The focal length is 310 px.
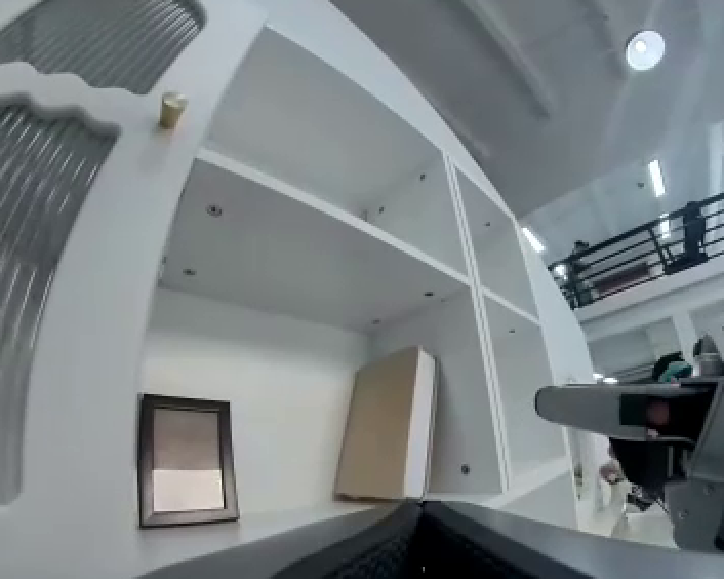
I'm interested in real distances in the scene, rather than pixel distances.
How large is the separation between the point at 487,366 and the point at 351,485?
0.266 m

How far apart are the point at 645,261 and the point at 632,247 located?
1.069 ft

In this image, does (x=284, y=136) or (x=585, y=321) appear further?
(x=585, y=321)

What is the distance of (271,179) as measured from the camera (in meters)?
0.288

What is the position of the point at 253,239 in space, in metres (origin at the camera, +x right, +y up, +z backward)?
(-0.120, 0.057, -0.347)

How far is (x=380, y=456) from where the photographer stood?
14.95 inches

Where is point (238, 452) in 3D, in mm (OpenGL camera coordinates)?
(-172, -210, -370)

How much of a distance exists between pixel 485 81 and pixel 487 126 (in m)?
0.593

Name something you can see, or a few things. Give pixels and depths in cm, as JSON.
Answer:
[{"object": "book", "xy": [386, 426], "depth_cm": 40.6}]

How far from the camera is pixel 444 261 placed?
0.517 m

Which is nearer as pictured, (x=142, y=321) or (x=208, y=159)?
(x=142, y=321)

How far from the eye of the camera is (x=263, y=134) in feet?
1.827

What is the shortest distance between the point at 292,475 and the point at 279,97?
594 millimetres

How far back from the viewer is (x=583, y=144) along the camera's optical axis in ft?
11.370

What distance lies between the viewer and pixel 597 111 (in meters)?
3.048

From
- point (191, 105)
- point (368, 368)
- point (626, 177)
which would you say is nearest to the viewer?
point (191, 105)

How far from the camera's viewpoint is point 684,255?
11.225ft

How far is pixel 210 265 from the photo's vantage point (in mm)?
382
